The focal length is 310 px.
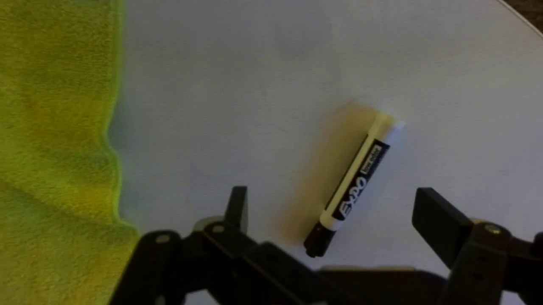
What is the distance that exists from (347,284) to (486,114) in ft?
0.67

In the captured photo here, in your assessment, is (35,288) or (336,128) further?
(35,288)

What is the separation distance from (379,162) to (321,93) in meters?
0.06

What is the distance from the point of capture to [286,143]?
232 millimetres

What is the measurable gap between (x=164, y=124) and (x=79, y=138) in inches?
2.30

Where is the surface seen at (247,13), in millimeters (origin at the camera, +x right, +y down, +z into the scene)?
(-17, -93, 206)

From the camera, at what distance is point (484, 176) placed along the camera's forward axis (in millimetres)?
242

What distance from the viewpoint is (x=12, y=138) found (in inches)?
8.65

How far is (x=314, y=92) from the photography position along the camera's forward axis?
222 mm

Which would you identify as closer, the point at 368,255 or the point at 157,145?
the point at 157,145

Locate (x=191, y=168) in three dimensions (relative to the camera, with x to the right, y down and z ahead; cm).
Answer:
(-6.3, 1.1, 23.7)

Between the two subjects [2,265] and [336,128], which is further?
[2,265]

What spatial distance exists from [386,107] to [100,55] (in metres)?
0.20

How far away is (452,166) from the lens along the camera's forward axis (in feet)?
0.78

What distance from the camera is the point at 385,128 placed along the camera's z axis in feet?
0.70

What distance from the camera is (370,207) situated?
0.25 m

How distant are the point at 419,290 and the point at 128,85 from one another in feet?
0.70

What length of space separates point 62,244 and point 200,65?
18.2 centimetres

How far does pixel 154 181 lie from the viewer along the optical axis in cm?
24.0

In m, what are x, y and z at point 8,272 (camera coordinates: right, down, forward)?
(-0.217, 0.098, 0.256)

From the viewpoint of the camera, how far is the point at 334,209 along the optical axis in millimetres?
234
